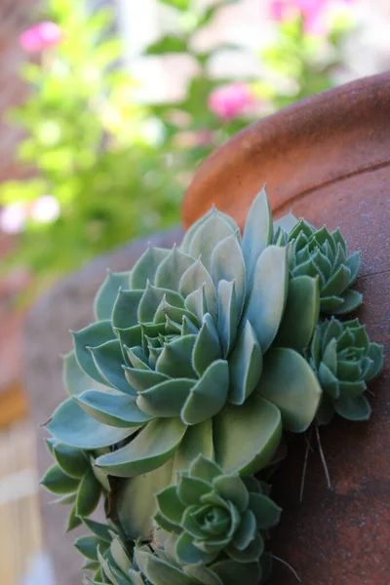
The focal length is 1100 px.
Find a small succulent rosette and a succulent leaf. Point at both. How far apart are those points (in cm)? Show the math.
Small succulent rosette: at (344, 368), depth: about 43.0 cm
Succulent leaf: at (291, 388), depth: about 43.2 cm
Difference across the image: about 2.2 cm
Depth difference = 43.2 - 43.0 = 0.2 cm
Total distance = sqrt(difference across the image^2 + depth difference^2) = sqrt(2.2^2 + 0.2^2) = 2.2 cm
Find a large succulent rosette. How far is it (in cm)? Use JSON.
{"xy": [193, 360], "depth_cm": 43.9}
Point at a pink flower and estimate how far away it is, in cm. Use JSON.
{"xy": [230, 100], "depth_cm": 98.4}
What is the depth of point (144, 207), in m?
1.087
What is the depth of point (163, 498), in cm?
42.5
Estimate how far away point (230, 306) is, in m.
0.447
